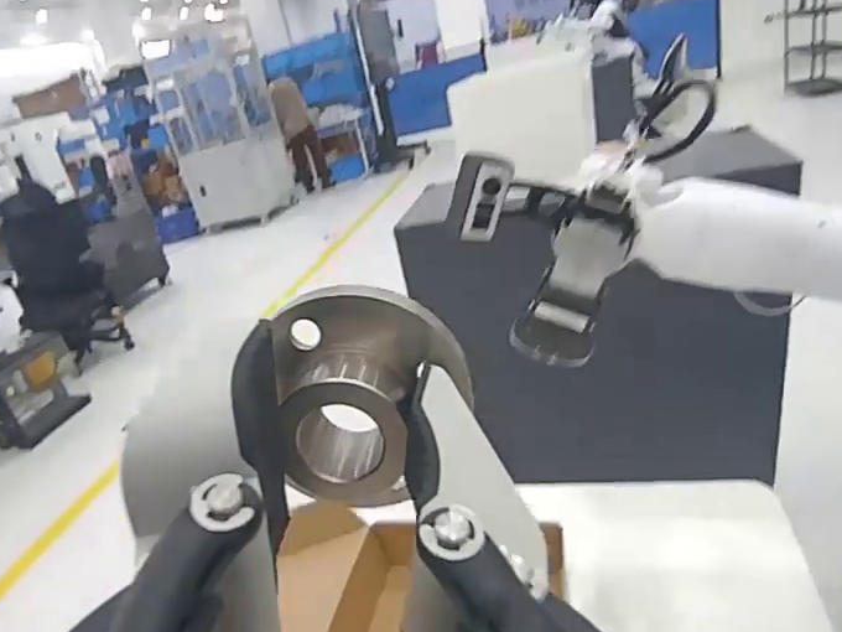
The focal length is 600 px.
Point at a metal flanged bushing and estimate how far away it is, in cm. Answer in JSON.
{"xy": [353, 351], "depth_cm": 13.2}
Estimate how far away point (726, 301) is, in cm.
110.5
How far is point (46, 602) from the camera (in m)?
1.892
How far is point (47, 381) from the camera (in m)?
3.096
